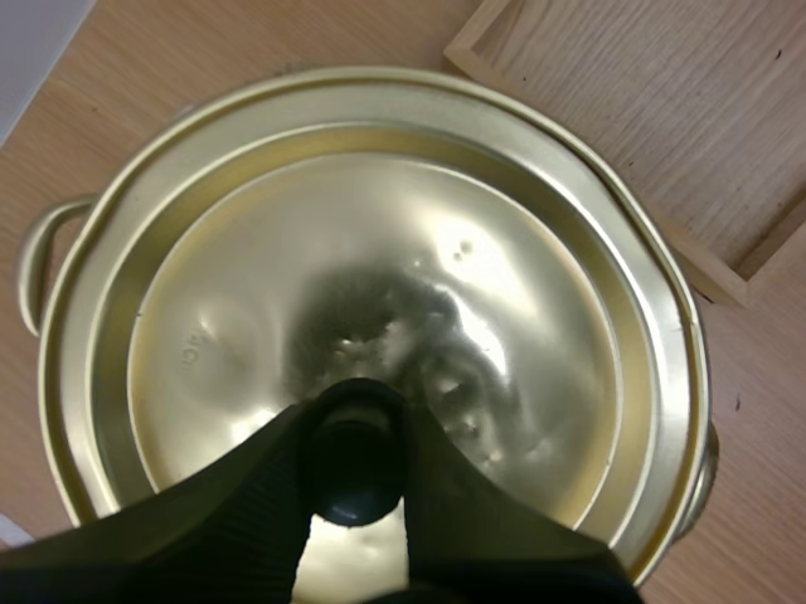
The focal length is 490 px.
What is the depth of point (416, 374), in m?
0.138
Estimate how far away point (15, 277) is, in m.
0.264
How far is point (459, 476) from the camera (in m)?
0.084
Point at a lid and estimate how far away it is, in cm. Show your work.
Position in the image: (398, 227)
Endpoints: (60, 276), (701, 343)
Apparent size = sqrt((701 - 60)^2 + (343 - 276)^2) = 644 px
Physical size ≈ 16.6 cm
Depth = focal length * physical size / apparent size = 490 * 16.6 / 644 = 12.6 cm
